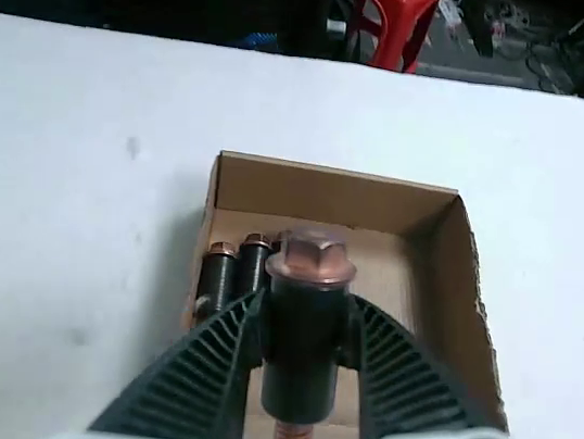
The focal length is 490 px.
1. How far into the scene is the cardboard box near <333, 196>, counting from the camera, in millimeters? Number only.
296
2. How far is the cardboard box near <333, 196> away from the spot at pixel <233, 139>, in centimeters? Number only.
9.7
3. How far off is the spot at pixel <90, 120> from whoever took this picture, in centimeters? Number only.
33.8
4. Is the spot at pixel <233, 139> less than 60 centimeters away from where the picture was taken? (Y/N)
Y
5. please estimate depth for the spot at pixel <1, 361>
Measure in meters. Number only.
0.243
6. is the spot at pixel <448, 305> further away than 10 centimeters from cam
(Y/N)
Y
